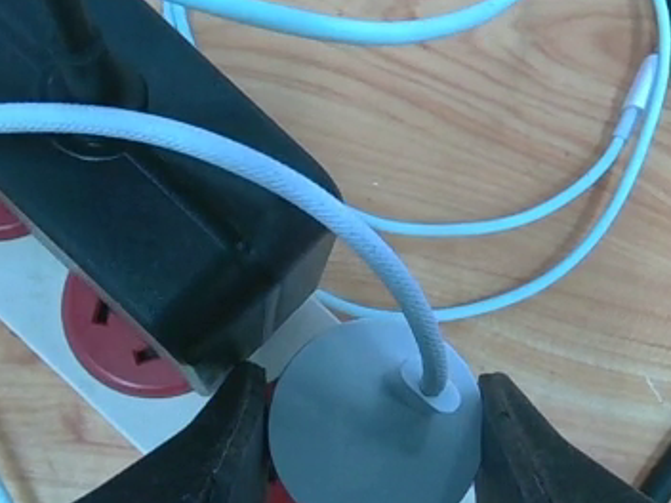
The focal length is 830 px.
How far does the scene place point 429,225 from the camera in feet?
0.600

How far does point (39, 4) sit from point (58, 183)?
24mm

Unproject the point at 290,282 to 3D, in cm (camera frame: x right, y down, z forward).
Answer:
(-0.6, 0.4, 11.6)

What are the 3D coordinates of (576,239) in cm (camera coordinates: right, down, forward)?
(5.5, -0.3, 18.5)

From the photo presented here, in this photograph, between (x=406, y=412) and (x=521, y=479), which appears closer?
(x=521, y=479)

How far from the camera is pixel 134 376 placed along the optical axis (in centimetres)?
16.0

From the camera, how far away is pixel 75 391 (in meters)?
0.179

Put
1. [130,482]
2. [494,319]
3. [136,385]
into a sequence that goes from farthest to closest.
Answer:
[494,319] > [136,385] > [130,482]

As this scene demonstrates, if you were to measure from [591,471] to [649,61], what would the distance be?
4.91 inches

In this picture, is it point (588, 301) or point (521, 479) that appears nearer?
point (521, 479)

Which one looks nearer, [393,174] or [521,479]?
[521,479]

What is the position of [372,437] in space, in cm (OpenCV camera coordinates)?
(0.6, 2.8, 12.4)

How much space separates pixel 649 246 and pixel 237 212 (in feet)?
0.375

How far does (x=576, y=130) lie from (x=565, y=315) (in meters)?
0.043

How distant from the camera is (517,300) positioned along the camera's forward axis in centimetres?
18.2

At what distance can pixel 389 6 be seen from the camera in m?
0.193

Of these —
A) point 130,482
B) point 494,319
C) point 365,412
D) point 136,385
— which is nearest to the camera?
point 130,482

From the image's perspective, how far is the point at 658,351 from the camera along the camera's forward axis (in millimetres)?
182

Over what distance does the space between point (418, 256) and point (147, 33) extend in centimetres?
8.9

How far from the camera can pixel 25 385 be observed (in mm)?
178

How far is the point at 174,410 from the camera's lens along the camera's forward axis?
0.543ft

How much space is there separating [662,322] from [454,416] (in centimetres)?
8.1

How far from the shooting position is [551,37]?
0.632ft
